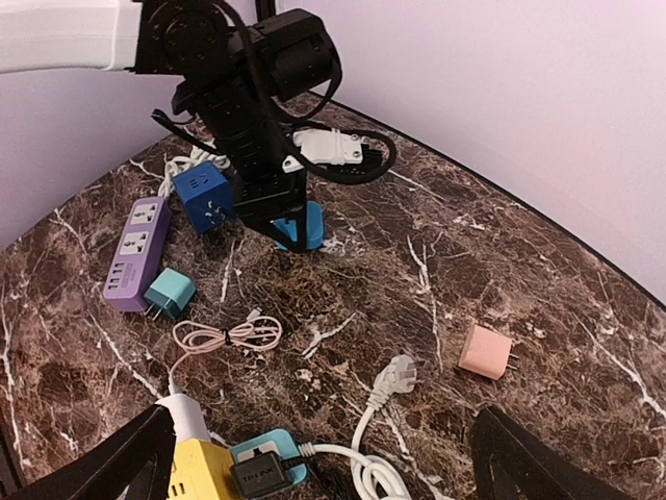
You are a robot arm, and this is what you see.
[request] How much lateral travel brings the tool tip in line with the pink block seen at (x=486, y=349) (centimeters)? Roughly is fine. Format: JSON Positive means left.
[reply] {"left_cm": -15}
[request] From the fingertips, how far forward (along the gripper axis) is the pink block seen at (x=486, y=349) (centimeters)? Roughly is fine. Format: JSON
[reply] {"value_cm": 17}
